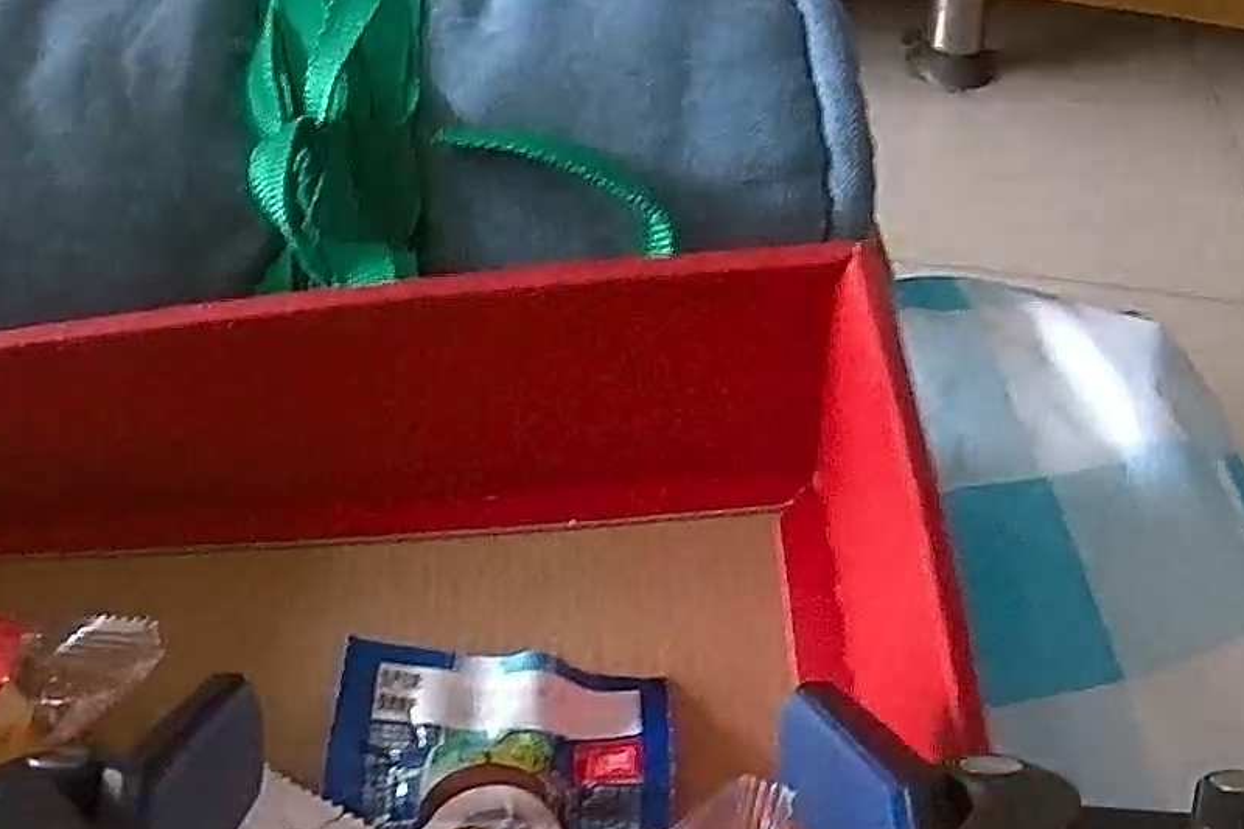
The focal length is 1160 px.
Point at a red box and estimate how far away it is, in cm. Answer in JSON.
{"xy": [675, 470], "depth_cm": 25.8}
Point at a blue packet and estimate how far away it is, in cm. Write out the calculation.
Pixel: (520, 759)
Edges: (329, 749), (671, 778)
Size in pixels = sqrt((671 - 329)^2 + (778 - 749)^2) = 343 px
True size ≈ 6.8 cm
Depth = focal length * true size / size in pixels = 1160 * 6.8 / 343 = 23.0 cm
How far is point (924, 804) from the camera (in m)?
0.095
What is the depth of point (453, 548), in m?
0.267
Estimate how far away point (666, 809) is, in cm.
21.2
